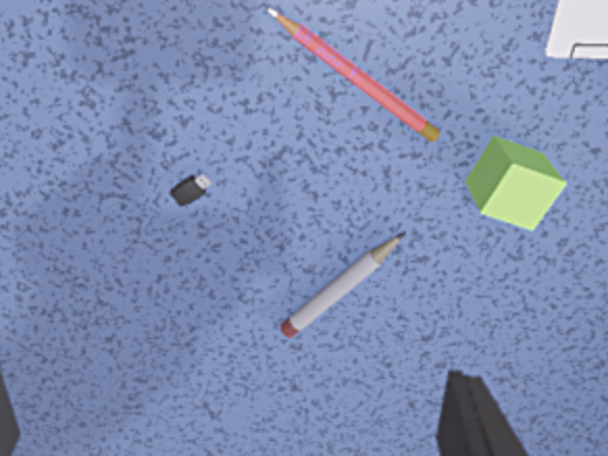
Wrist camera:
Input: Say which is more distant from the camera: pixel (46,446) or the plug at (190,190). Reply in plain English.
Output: Between pixel (46,446) and the plug at (190,190), the object deeper in the scene is pixel (46,446).
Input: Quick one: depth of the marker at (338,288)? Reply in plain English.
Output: The distance from the camera to the marker at (338,288) comes out to 40.6 cm.
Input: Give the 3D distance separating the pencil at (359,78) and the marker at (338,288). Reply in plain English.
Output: The distance of the pencil at (359,78) from the marker at (338,288) is about 14.4 cm.
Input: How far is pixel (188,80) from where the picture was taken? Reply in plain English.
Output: Along the camera's viewing axis, pixel (188,80) is 32.9 cm out.
